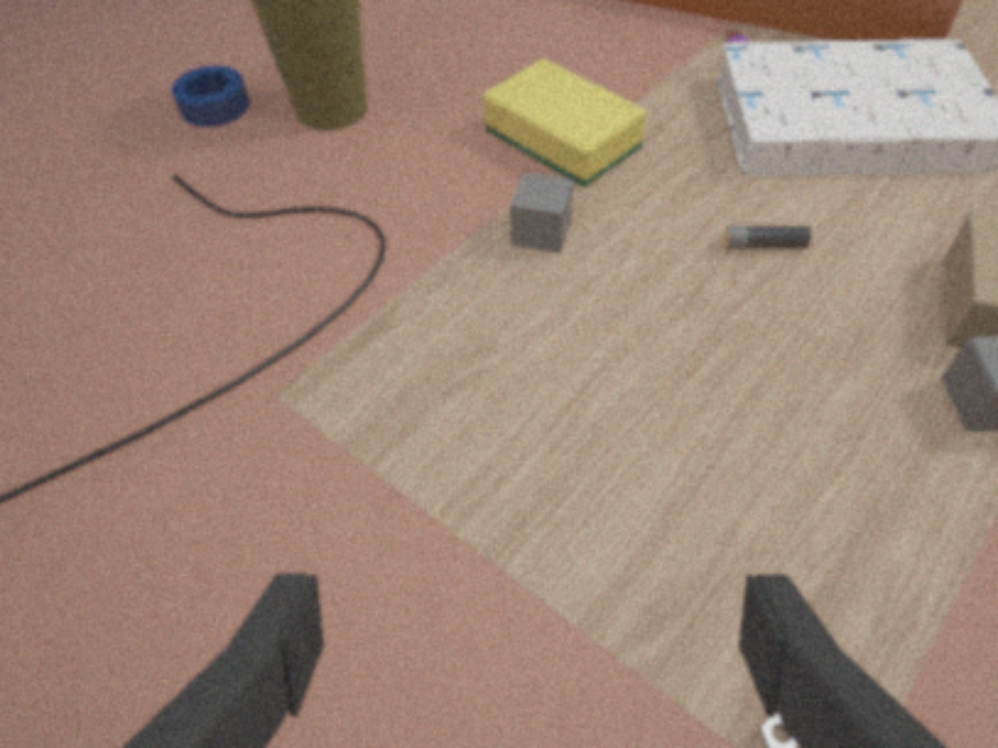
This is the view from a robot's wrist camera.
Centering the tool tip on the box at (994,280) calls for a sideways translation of 24.8 centimeters right.
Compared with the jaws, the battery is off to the right.
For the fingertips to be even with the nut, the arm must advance 9.3 centimeters.
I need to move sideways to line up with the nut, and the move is 9.6 centimeters right.
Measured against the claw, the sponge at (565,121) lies right.
